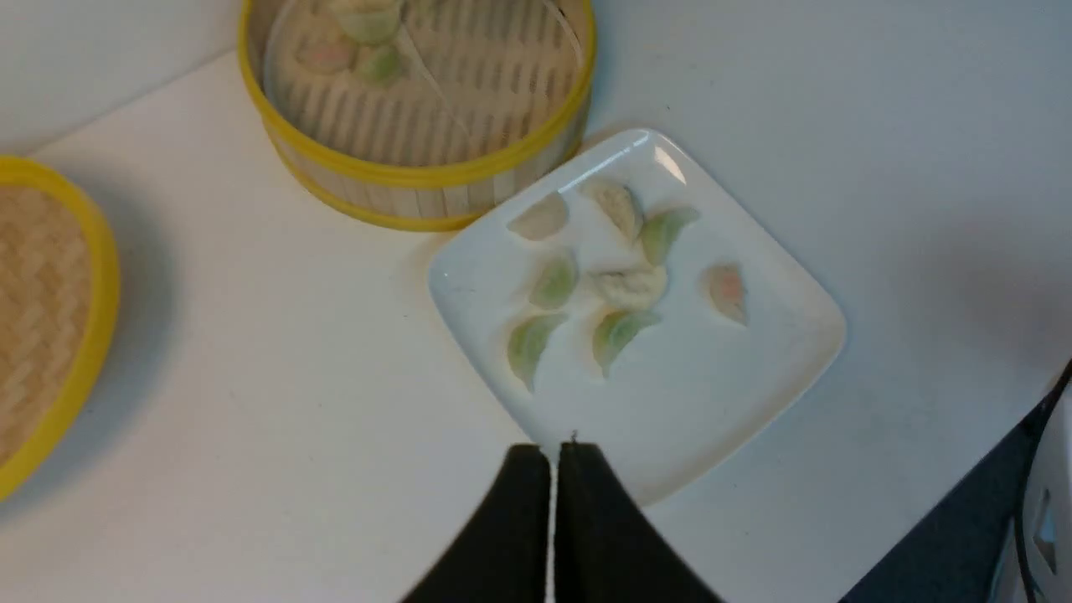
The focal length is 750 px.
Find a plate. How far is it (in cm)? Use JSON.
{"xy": [708, 373], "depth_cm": 51.1}
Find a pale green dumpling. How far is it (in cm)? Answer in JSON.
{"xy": [620, 327], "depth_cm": 50.3}
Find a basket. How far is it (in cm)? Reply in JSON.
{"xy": [373, 149], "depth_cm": 54.3}
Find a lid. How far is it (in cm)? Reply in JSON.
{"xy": [57, 248], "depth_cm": 47.7}
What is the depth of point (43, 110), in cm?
54.8
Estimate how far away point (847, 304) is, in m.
0.546
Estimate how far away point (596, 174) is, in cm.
56.7
